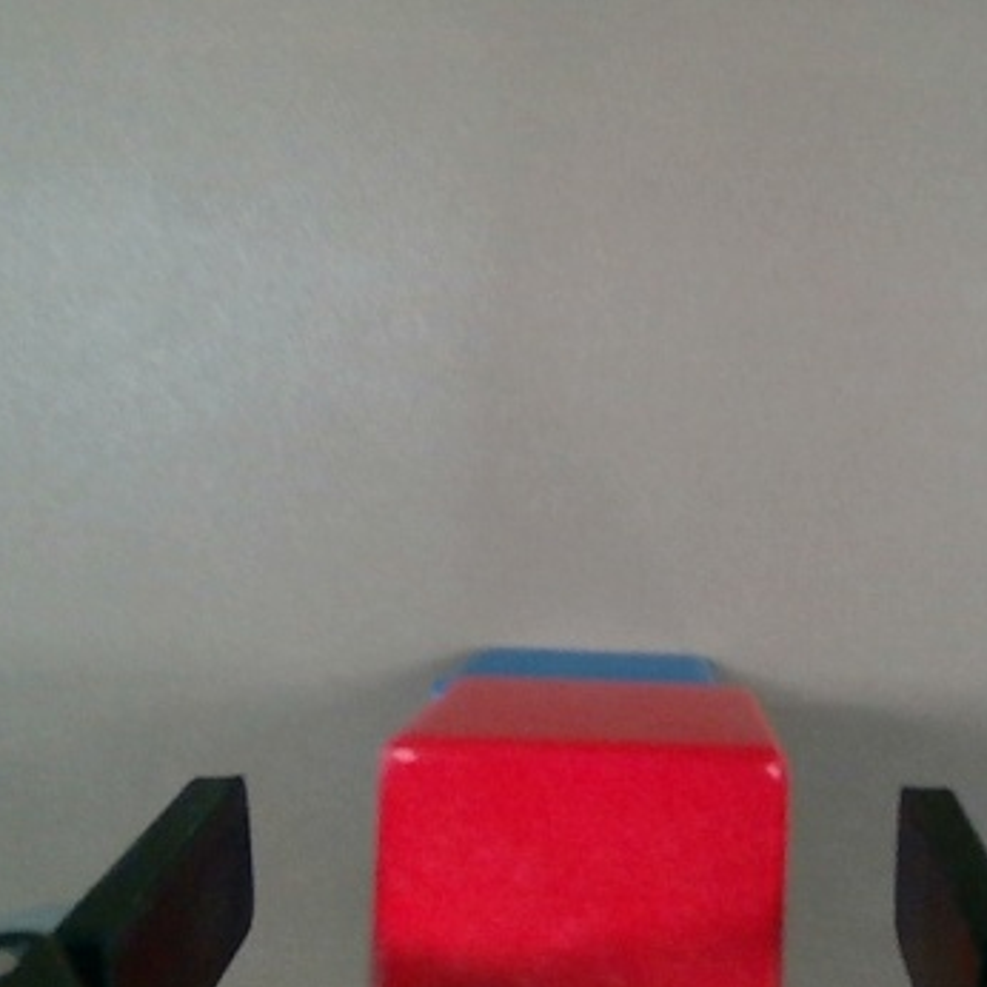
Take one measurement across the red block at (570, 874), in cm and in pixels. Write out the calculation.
Physical size ≈ 5.0 cm
Opposite edges: (374, 871), (785, 879)
Size in the image = √((785 - 374)² + (879 - 871)²) = 411 px
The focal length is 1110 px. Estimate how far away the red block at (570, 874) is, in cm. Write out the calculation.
Distance = focal length × physical size / size in the image = 1110 × 5.0 / 411 = 13.5 cm
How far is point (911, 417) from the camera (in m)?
0.233
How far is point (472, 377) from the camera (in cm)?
23.3
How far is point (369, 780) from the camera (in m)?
0.227
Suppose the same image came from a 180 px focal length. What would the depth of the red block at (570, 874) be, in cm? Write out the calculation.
Distance = focal length × physical size / size in the image = 180 × 5.0 / 411 = 2.2 cm
